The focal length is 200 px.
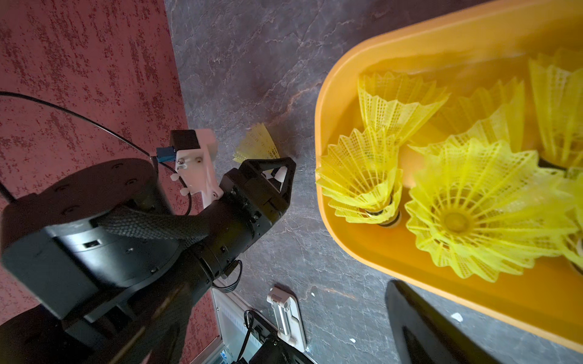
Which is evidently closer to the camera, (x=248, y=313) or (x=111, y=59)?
(x=111, y=59)

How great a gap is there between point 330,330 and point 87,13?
66.9cm

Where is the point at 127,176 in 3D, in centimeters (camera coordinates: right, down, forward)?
(-9.8, -0.1, 12.5)

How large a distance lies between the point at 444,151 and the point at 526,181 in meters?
0.040

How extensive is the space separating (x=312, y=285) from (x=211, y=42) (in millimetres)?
408

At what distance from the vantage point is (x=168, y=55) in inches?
18.71

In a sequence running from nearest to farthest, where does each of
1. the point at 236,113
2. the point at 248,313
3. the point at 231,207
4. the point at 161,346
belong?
1. the point at 161,346
2. the point at 231,207
3. the point at 236,113
4. the point at 248,313

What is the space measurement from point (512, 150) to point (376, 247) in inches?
4.50

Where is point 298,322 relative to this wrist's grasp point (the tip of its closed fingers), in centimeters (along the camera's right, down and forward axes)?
(1.9, 19.3, 27.5)

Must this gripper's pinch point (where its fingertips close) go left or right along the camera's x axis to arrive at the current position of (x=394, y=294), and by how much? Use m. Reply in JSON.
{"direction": "right", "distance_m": 0.045}

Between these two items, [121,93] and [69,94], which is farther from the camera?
[121,93]

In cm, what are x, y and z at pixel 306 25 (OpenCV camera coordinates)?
(2.1, -15.8, 22.6)

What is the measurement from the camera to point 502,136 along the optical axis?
112mm

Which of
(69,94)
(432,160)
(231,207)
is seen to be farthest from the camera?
(69,94)

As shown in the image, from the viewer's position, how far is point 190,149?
0.223 metres

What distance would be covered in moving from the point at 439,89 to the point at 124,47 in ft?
1.798

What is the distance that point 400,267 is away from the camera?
167 millimetres

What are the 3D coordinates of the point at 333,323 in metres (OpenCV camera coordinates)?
(0.074, 0.216, 0.325)

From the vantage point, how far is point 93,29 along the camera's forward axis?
37.7cm

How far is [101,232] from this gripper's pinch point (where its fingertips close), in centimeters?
10.1

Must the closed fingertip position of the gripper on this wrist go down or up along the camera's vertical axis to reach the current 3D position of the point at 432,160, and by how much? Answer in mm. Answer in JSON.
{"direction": "up", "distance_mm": 61}

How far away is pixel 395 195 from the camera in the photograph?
0.148 m

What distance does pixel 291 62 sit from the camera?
9.86 inches

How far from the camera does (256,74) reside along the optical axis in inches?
11.51

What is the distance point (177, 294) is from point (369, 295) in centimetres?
25.8

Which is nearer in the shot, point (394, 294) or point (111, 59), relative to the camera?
point (394, 294)

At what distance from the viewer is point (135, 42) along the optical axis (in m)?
0.426
